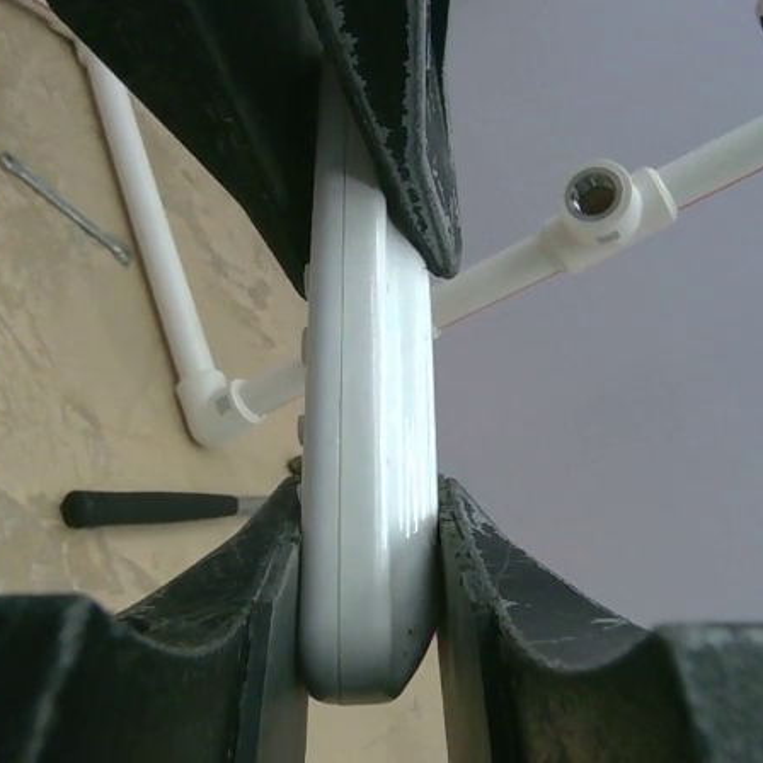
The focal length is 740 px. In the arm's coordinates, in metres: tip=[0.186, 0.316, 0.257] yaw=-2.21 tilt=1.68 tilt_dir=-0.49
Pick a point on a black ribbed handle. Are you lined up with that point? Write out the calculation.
Black ribbed handle: at (94, 508)
Where the gripper would land if lowered vertically: left of the picture
Offset right in the picture ≈ 0.051 m
Offset up in the picture ≈ 0.160 m
Picture right, in the arm's axes = (cos(yaw), sin(yaw)) = (cos(-2.21), sin(-2.21)) = (-0.597, -0.803)
Picture up, in the arm's axes = (-sin(yaw), cos(yaw)) = (0.803, -0.597)
Move = offset right * picture right + offset up * picture up = 0.051 * (-0.597, -0.803) + 0.160 * (0.803, -0.597) = (0.098, -0.136) m
New position = tip + move = (0.186, 0.316) + (0.098, -0.136) = (0.284, 0.180) m
Distance to move = sqrt(0.098^2 + (-0.136)^2) = 0.168 m
Lined up (within 0.02 m)? 0.168 >= 0.02, so no
